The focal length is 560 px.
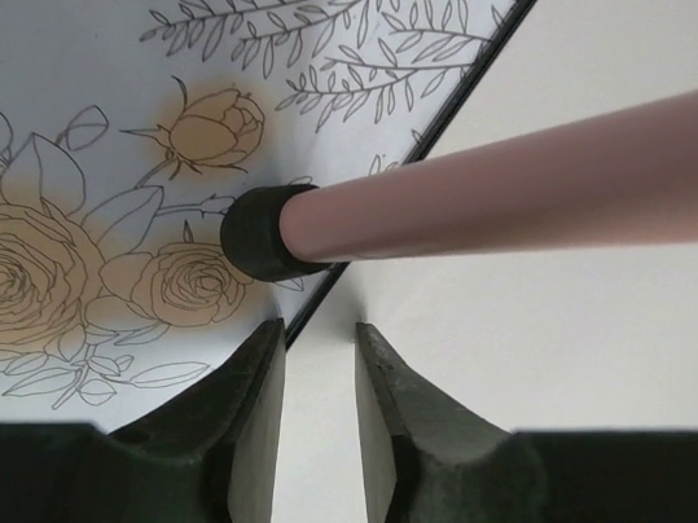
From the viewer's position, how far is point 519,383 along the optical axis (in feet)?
0.61

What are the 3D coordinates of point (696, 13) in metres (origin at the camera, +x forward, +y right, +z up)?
(0.128, 0.078, 0.056)

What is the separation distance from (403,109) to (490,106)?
0.83 inches

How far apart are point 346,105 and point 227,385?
62 millimetres

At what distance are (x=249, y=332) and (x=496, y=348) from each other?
7.7 centimetres

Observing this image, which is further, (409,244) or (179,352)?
(179,352)

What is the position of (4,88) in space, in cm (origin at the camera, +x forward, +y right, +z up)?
(9.4, -6.0, 3.0)

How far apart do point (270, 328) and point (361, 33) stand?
0.230ft

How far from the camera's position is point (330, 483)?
0.19 metres

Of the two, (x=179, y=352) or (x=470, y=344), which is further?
(x=470, y=344)

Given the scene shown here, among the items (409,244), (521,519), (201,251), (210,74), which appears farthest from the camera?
(201,251)

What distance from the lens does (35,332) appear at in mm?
126

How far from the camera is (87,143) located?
0.10m

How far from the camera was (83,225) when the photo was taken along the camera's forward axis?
0.374ft

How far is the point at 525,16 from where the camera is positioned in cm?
11.7

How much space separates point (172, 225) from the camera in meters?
0.12

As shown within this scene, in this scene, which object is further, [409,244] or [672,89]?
[672,89]

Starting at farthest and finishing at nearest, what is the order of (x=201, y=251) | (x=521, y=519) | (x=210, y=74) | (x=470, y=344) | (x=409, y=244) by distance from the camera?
(x=470, y=344) > (x=201, y=251) > (x=210, y=74) > (x=409, y=244) > (x=521, y=519)

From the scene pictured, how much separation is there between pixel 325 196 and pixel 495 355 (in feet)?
0.34

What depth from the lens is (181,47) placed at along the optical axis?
0.10 metres

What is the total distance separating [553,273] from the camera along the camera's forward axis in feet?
0.53

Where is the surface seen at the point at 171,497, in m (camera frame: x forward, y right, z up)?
(0.046, -0.015, -0.020)

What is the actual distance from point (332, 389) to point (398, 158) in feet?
0.24
